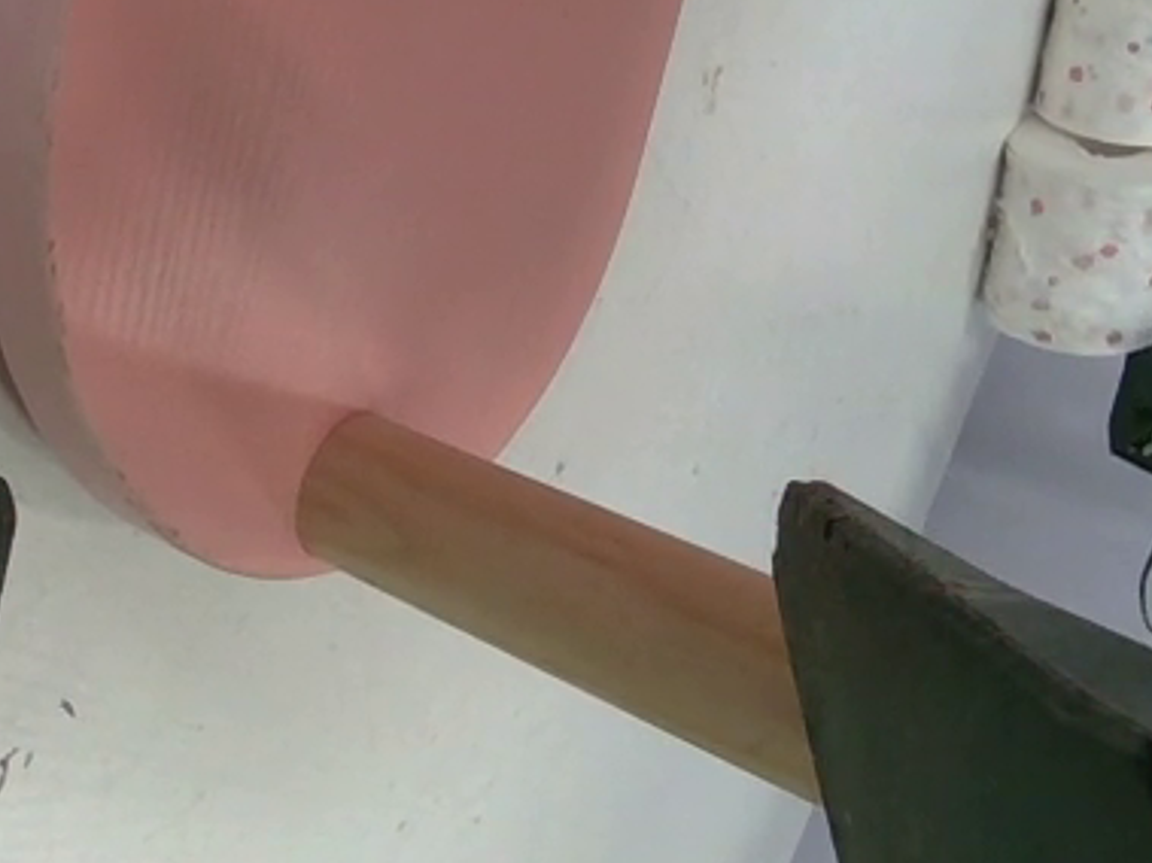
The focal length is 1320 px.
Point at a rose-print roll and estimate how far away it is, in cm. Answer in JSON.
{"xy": [1104, 205], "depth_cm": 78.3}
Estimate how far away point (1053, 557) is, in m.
0.891
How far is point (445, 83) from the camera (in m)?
0.248
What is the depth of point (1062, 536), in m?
0.893
